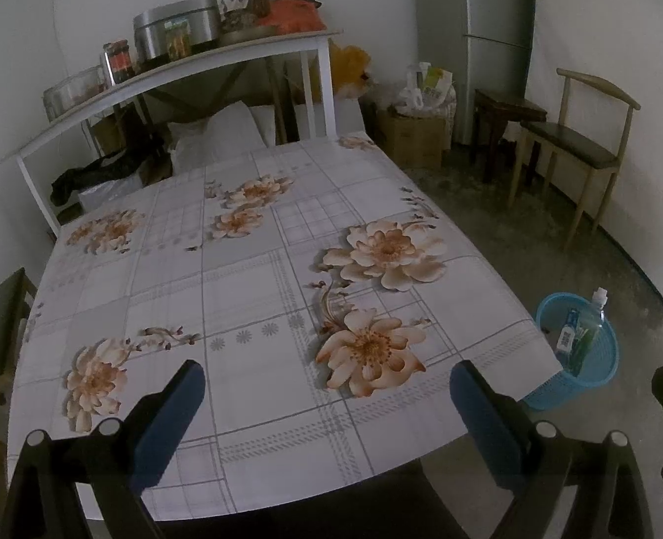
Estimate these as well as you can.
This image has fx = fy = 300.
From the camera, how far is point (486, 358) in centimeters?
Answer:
22cm
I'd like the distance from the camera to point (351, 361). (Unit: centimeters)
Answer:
23cm
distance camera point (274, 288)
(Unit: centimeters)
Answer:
30cm
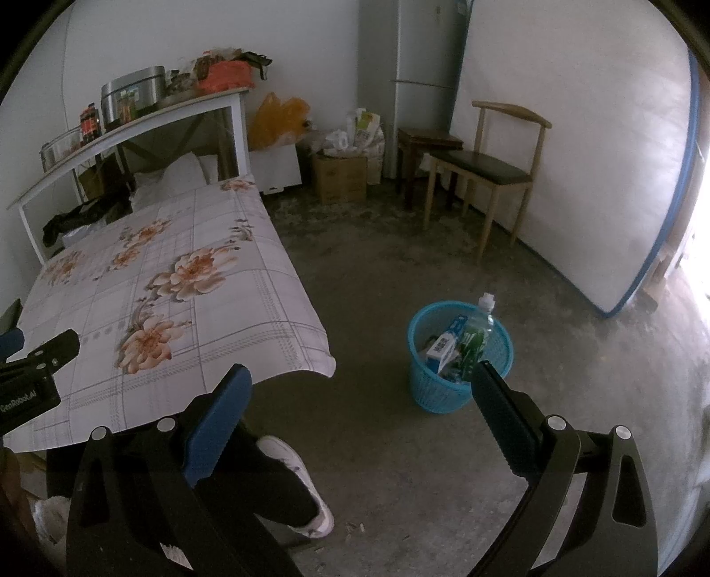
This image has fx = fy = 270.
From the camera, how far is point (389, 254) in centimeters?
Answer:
117cm
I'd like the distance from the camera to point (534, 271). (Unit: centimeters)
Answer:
113cm
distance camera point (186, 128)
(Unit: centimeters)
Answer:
125cm
